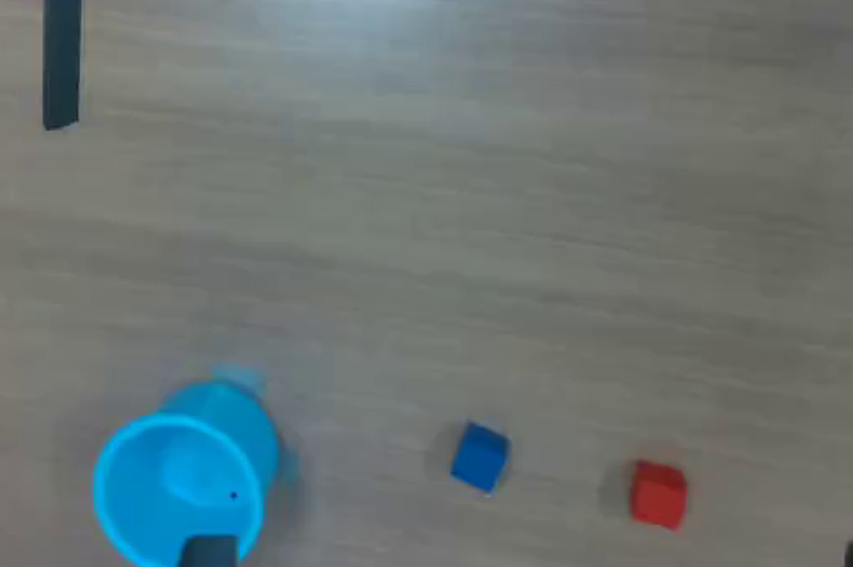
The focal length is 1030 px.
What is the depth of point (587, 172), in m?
0.572
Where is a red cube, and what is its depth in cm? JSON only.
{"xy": [658, 488], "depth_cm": 57.8}
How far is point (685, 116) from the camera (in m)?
0.556
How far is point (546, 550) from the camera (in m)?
0.623
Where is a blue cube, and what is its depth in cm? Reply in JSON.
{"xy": [481, 457], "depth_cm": 59.1}
